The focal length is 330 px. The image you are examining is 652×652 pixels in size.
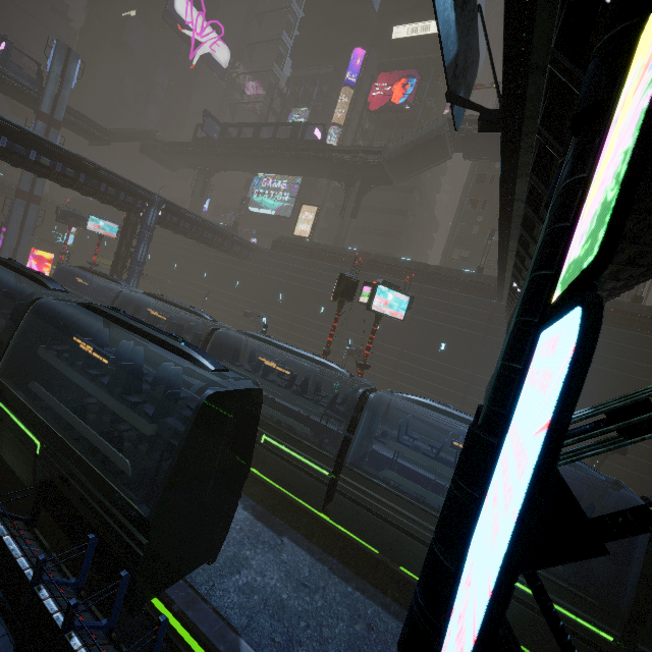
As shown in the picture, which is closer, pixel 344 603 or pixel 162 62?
pixel 344 603

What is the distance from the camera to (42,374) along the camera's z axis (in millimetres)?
10875

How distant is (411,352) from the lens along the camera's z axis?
28.6 meters

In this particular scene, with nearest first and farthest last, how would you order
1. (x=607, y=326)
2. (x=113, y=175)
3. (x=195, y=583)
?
(x=195, y=583)
(x=607, y=326)
(x=113, y=175)

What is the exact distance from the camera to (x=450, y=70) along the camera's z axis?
7395 millimetres

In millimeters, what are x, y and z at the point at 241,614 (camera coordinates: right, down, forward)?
(-2187, 7517, 8484)

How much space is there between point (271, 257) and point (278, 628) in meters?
32.7

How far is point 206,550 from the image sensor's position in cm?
809

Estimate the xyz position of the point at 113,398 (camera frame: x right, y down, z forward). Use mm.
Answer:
(-5034, 1726, 7727)

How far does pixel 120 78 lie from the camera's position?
78.3 m

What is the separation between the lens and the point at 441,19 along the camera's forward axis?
246 inches

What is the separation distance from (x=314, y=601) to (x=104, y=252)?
194 feet

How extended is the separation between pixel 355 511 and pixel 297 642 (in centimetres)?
389

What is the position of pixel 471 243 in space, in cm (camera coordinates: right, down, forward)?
(1627, -919, 3653)

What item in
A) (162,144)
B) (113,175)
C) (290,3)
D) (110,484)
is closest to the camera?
(110,484)

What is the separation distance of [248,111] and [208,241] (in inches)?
1795

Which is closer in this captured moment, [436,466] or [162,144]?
[436,466]

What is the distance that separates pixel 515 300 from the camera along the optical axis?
50.2 ft

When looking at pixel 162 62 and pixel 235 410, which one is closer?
pixel 235 410

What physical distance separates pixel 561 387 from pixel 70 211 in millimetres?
43857

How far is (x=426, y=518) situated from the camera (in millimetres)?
10281

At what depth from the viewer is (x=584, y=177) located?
5.28 feet

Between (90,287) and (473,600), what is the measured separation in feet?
98.0
